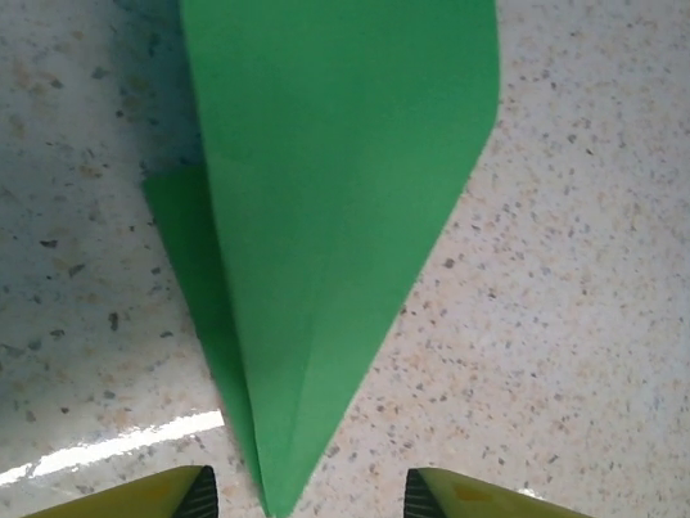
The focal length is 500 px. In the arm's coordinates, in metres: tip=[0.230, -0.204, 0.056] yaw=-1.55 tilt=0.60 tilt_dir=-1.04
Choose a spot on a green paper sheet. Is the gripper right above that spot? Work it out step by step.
Green paper sheet: pixel (347, 109)
Spot straight below the gripper: (221, 408)
Offset right in the image ~ 0.036 m
Offset up in the image ~ 0.077 m
Image right, in the arm's axes = (cos(yaw), sin(yaw)) = (cos(-1.55), sin(-1.55)) = (0.021, -1.000)
Image up, in the arm's axes = (-sin(yaw), cos(yaw)) = (1.000, 0.021)
Move = offset right * image right + offset up * image up = 0.036 * (0.021, -1.000) + 0.077 * (1.000, 0.021) = (0.078, -0.034) m
New position = tip + move = (0.230, -0.204) + (0.078, -0.034) = (0.308, -0.238) m
Length of the move = sqrt(0.078**2 + (-0.034)**2) = 0.085 m
Lined up (within 0.02 m)? 0.085 >= 0.02, so no
